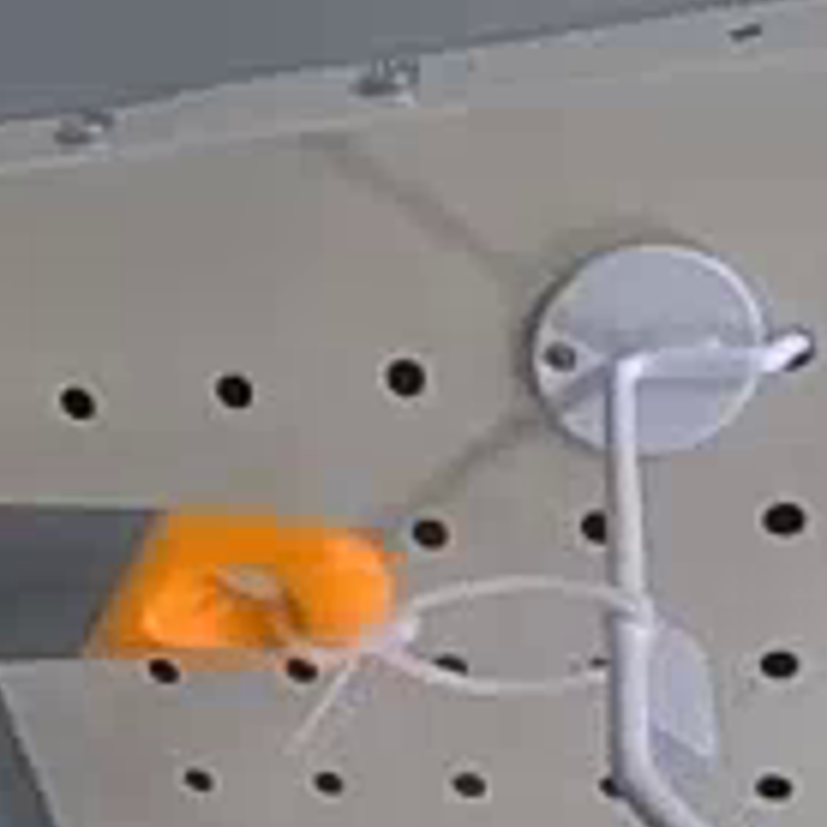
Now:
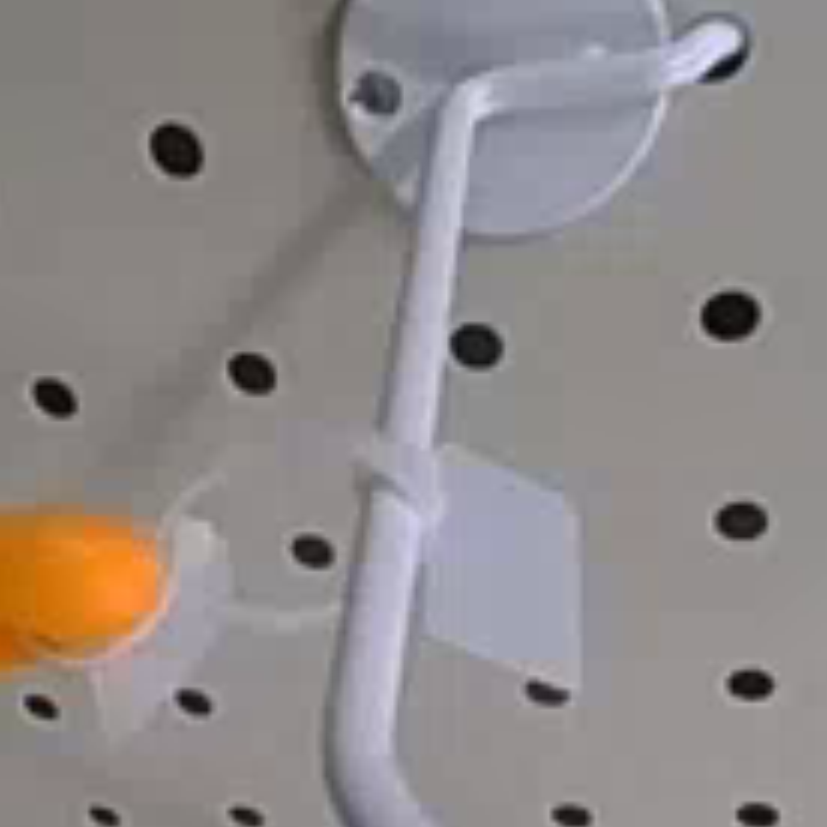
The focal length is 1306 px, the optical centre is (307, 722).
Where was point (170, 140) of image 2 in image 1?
[401, 372]
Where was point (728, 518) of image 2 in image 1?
[770, 662]
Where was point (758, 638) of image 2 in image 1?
[782, 753]
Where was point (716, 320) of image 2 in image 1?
[774, 522]
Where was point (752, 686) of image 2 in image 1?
[774, 789]
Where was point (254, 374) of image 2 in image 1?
[432, 535]
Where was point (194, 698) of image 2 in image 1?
[330, 779]
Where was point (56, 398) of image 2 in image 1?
hidden
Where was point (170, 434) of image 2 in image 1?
hidden
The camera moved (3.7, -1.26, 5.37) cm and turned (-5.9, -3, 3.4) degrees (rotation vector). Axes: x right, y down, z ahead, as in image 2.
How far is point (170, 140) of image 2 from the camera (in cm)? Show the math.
In image 1: (401, 372)
Lens distortion: small
Without the rotation = (401, 372) rotated by (5.9, 3, -3.4) degrees = (449, 214)
Disparity in x = 449 - 170 = 279 px
Pixels from centre = 449 - 307 = 142 px
Depth = (focal length × move right - pixels from centre × move ahead) / disparity = (1306 × 3.7 - 142 × 5.37) / 279 = (4832.2 - 762.54) / 279 = 4069.66 / 279 = 14.6 cm
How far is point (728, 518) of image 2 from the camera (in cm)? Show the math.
In image 1: (770, 662)
Lens distortion: small
Without the rotation = (770, 662) rotated by (5.9, 3, -3.4) degrees = (846, 493)
Disparity in x = 846 - 728 = 118 px
Pixels from centre = 846 - 307 = 539 px
Depth = (focal length × move right - pixels from centre × move ahead) / disparity = (1306 × 3.7 - 539 × 5.37) / 118 = (4832.2 - 2894.43) / 118 = 1937.77 / 118 = 16.4 cm
